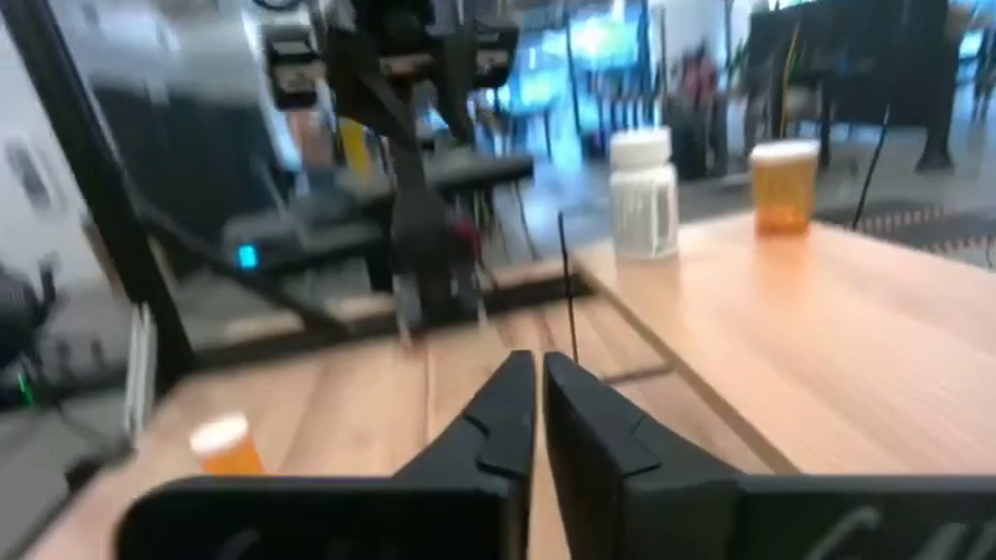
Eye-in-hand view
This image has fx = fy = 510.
To avoid a collision with the white bottle at pixel (645,176), should the gripper sidestep left or right? -> Left
which direction does the orange white-capped bottle at pixel (223,445) need to go to line up with the gripper, right or left as seen in the picture? -> Right
To reach the orange white-capped bottle at pixel (223,445), which vertical direction in the picture must the white bottle at pixel (645,176) travel? -> Down
